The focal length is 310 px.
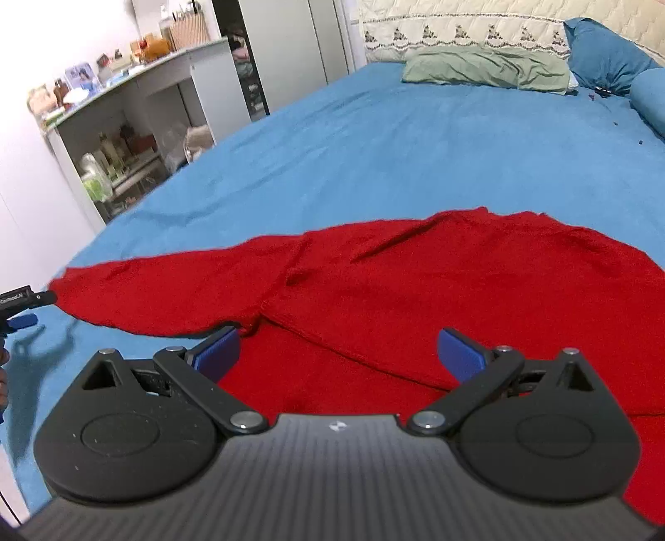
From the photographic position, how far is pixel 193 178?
58.9 cm

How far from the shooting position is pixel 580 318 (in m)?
0.20

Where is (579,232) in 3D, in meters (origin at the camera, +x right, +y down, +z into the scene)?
(0.284, -0.040, 0.280)

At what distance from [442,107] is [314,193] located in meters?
0.51

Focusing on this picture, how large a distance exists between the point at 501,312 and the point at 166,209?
56.4 centimetres

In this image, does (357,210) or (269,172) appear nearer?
(357,210)

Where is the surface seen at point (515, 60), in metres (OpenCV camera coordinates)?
(0.624, -0.718, 0.772)

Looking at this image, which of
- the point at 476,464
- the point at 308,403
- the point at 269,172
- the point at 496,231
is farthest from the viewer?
the point at 269,172

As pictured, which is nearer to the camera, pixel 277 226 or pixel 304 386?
pixel 304 386

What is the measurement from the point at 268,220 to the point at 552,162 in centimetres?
48.8

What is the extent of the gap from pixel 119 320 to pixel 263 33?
1254 mm

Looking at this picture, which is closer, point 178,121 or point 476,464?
point 476,464

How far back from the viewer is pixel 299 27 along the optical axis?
3.714ft

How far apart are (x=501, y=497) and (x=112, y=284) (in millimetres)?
490

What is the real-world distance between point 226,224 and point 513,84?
38.97 inches

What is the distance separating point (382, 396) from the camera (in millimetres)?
204

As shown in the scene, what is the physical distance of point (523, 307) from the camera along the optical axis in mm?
229

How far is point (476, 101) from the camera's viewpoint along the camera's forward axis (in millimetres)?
733

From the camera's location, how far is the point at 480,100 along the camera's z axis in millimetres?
737

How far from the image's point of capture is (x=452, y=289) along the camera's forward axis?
0.27m

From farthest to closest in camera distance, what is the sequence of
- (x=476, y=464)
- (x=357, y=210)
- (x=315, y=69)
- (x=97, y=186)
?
(x=315, y=69)
(x=97, y=186)
(x=357, y=210)
(x=476, y=464)

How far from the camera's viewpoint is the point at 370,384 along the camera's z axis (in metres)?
0.21

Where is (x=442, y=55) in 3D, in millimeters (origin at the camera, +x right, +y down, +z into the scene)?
(383, -767, 889)
